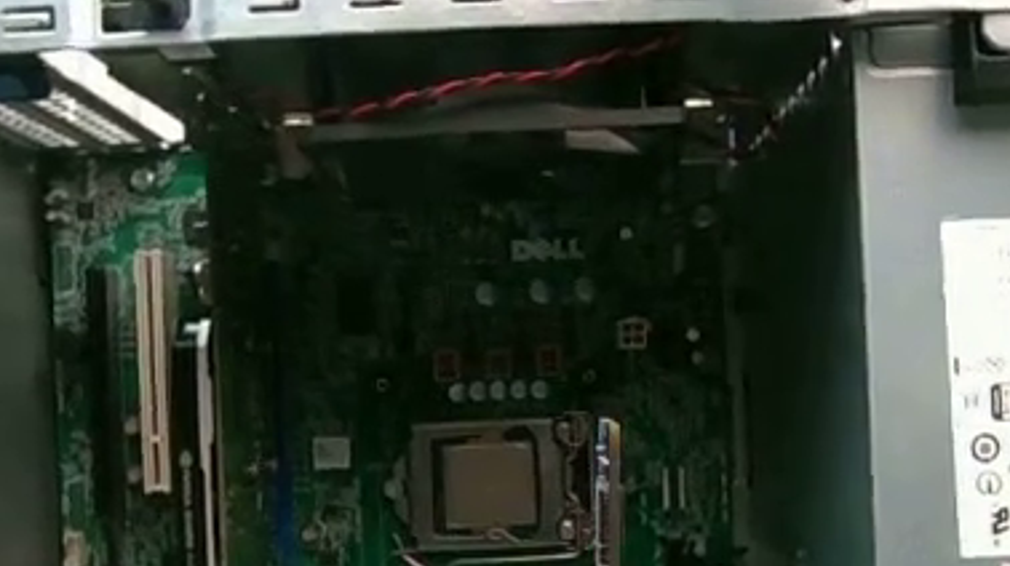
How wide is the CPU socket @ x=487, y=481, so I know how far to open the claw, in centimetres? 5.7 centimetres.
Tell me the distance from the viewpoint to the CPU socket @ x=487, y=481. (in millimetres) 379 millimetres.
